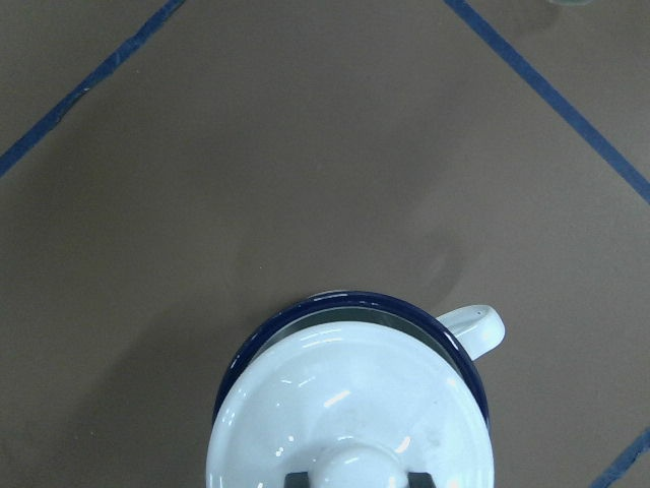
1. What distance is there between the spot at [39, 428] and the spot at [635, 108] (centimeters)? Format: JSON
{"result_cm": 41.5}
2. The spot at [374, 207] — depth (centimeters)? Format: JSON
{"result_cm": 29.0}
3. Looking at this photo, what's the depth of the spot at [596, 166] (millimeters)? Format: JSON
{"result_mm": 289}
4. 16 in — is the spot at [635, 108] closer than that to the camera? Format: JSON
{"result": true}
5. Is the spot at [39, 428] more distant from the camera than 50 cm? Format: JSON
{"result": false}
